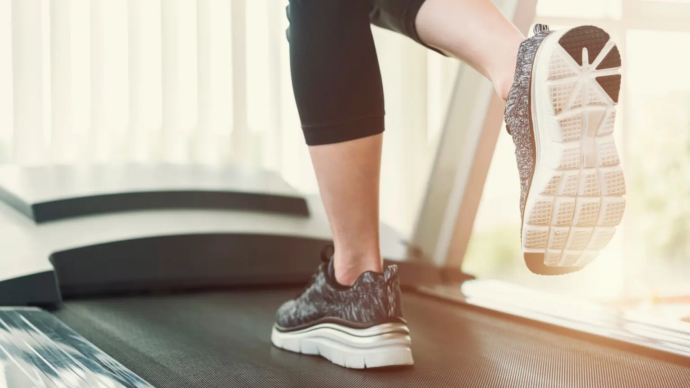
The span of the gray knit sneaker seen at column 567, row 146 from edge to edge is 10.5 centimetres.
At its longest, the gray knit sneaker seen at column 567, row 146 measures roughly 25.5 centimetres.
